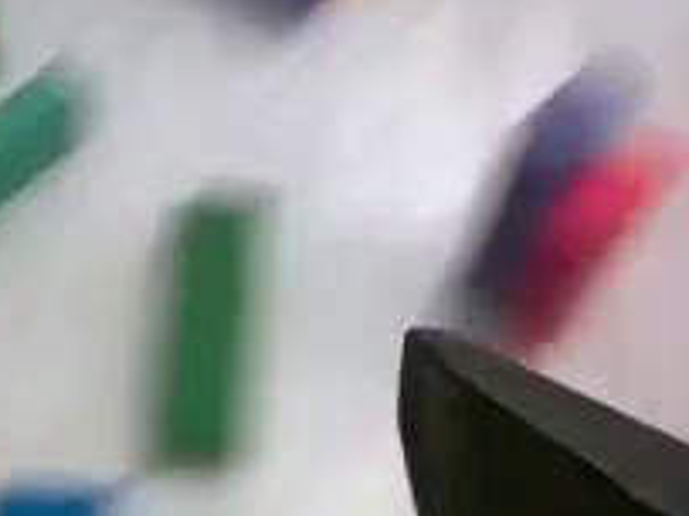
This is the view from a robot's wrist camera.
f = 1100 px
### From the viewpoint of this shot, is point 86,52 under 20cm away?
no

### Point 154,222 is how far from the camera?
Looks like 31.4cm.

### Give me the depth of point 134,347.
Close to 29.5cm.

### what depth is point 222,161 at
Depth: 32.6cm.

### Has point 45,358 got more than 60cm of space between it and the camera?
no

